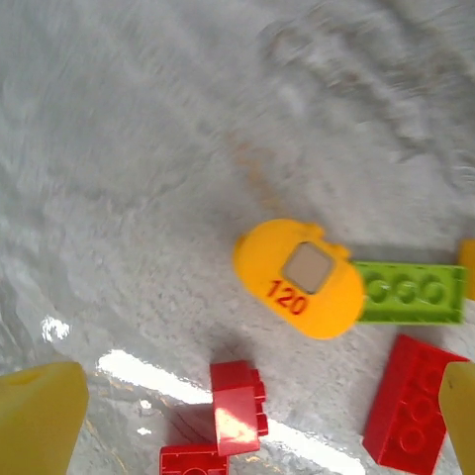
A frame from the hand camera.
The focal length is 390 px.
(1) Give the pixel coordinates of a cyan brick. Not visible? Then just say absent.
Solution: absent
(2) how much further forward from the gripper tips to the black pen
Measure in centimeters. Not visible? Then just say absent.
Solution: absent
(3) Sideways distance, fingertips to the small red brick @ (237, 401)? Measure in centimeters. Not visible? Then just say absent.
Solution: Left 1.0 centimeters.
